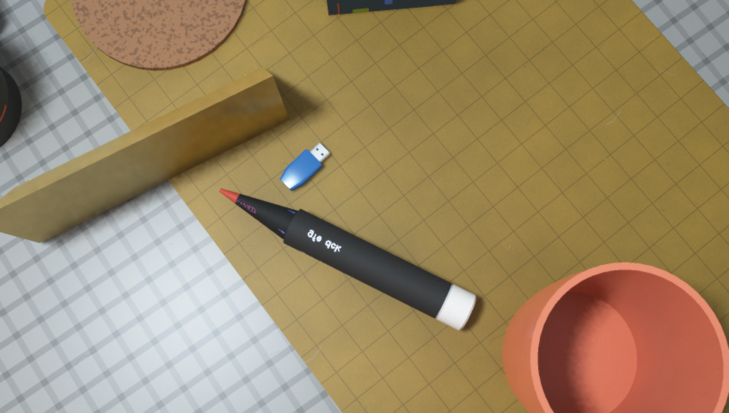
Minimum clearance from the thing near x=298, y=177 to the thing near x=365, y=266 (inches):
0.4
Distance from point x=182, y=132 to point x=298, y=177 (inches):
2.6
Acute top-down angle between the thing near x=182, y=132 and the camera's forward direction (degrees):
65
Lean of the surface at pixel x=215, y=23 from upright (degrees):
90
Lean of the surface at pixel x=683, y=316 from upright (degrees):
1
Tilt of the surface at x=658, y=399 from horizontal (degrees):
87
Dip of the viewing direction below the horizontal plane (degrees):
80
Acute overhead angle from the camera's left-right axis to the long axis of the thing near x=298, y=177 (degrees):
44
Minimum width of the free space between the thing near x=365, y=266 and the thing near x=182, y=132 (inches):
0.7
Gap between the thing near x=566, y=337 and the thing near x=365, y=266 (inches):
0.7
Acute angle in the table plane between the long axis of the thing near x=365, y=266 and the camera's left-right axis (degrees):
26
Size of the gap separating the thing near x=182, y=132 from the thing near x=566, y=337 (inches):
5.7
